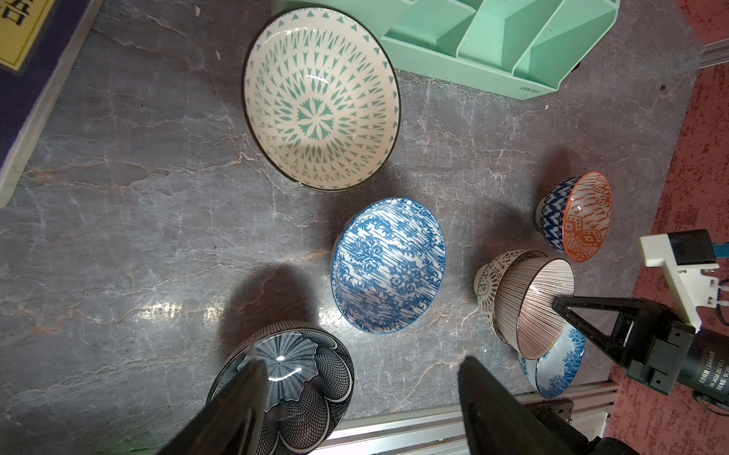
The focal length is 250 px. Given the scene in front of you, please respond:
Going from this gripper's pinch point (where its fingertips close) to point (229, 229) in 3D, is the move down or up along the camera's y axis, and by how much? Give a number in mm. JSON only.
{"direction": "up", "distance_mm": 47}

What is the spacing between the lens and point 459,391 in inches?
3.81

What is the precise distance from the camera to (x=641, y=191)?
52.4cm

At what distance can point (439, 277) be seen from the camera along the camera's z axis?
25.4 centimetres

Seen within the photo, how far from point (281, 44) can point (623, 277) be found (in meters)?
0.75

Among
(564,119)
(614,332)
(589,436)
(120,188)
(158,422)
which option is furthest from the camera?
(589,436)

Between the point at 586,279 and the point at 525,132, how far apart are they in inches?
12.68

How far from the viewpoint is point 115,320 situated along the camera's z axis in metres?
0.20

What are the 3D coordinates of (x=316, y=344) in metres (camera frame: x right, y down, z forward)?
(-0.044, 0.107, 0.246)

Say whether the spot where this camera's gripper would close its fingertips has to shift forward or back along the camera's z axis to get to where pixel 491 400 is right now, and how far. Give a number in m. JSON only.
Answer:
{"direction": "back", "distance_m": 0.023}

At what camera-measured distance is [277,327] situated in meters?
0.20

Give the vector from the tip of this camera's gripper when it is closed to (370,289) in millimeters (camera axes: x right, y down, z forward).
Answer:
(9, 12, 174)

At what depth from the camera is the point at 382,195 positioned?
279 millimetres

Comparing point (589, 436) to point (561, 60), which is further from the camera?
point (589, 436)

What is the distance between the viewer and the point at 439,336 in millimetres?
344

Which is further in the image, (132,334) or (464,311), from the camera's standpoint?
(464,311)

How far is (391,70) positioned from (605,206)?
1.267ft

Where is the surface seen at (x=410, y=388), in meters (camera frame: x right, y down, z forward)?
(0.064, 0.199, 0.336)

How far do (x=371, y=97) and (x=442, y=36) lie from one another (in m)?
0.10

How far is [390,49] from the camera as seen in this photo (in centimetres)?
23.0

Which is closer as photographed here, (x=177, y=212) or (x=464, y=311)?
(x=177, y=212)

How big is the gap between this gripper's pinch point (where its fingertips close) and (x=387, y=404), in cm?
28.2

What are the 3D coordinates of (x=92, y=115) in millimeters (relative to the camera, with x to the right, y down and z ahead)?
(-186, -71, 176)

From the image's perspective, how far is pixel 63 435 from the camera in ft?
0.64

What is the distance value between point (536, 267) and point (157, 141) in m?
0.38

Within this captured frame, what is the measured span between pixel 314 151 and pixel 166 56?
122mm

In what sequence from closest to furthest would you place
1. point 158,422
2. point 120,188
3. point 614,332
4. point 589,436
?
point 120,188 < point 158,422 < point 614,332 < point 589,436
